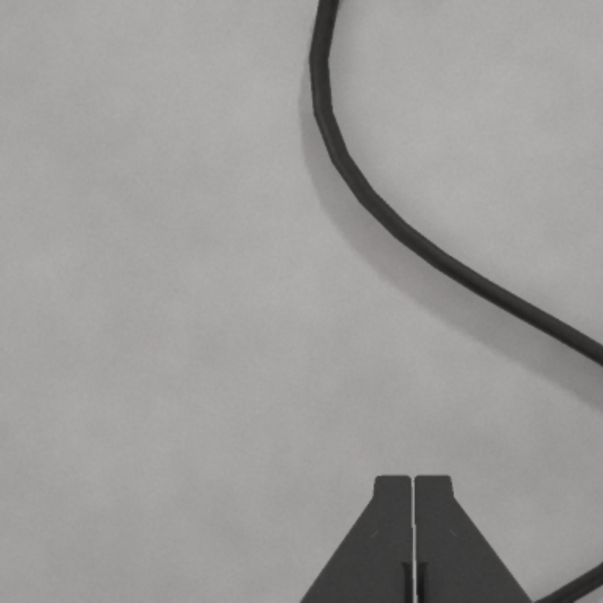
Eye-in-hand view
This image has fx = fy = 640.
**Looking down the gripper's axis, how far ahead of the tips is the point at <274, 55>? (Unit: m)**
0.02 m from the fingertips.

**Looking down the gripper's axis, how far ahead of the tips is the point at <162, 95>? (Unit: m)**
0.02 m from the fingertips.

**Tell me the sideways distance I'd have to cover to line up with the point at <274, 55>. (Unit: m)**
0.04 m to the left.

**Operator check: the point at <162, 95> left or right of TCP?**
left

